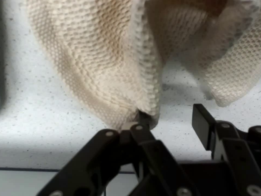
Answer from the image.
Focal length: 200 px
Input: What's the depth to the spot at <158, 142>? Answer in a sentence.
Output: The depth is 10.3 centimeters.
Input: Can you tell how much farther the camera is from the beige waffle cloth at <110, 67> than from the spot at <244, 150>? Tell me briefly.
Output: 6.4 centimeters, approximately.
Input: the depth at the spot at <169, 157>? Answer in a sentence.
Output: It's roughly 9.2 centimeters from the lens.
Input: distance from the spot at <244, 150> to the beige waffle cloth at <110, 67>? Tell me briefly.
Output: approx 10.6 centimeters
